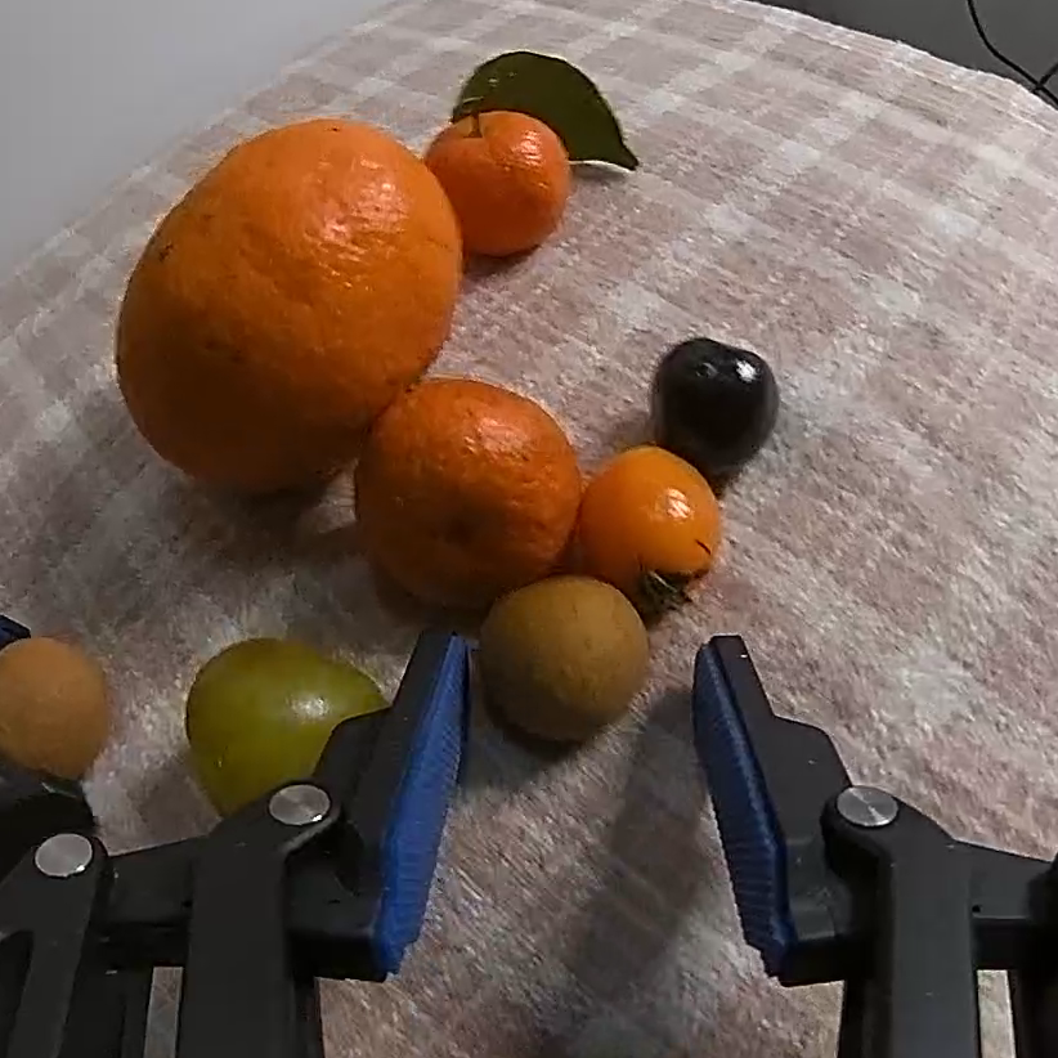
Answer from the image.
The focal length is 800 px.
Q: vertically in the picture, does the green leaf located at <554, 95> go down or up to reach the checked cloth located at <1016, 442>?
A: down
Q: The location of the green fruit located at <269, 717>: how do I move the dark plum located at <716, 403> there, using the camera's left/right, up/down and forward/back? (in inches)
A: 2.7in left; 1.8in down; 1.6in back
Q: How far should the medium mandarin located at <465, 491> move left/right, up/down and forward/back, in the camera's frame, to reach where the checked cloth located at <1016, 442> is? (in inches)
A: 4.2in right; 0.3in up; 1.0in forward
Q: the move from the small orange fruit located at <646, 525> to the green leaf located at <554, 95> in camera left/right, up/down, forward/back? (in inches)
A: 0.6in left; 4.1in up; 2.6in forward
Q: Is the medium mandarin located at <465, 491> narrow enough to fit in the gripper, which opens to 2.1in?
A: yes
